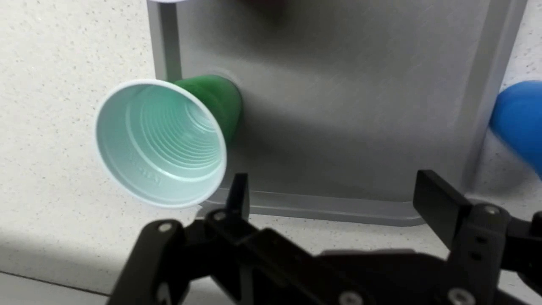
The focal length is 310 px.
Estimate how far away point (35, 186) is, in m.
0.377
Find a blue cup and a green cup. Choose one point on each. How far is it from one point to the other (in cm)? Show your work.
Blue cup: pixel (523, 120), depth ≈ 23.5 cm
Green cup: pixel (161, 143), depth ≈ 24.3 cm
Gap in the image plane ≈ 27.7 cm
Depth gap = 24.3 - 23.5 = 0.8 cm
Distance = sqrt(gap in the image plane^2 + depth gap^2) = sqrt(27.7^2 + 0.8^2) = 27.7 cm
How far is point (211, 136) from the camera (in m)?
0.285
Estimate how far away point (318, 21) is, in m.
0.268
